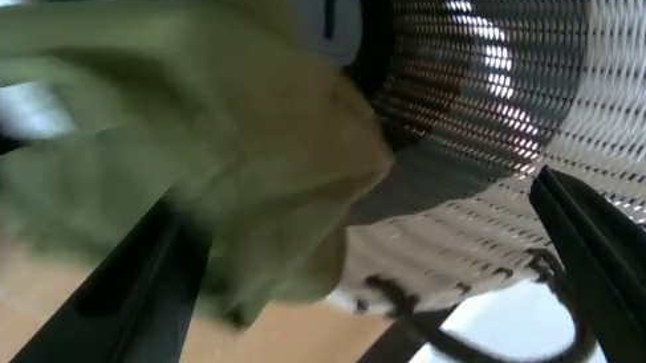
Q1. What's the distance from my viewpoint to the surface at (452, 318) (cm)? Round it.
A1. 84 centimetres

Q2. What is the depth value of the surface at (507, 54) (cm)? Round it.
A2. 54 centimetres

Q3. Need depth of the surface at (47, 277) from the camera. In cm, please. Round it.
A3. 61 centimetres

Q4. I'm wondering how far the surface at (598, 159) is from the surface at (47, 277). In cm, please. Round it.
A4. 71 centimetres

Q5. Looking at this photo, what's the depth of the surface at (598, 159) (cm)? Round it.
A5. 44 centimetres

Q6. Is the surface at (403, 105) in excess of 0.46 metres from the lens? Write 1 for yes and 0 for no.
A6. 1

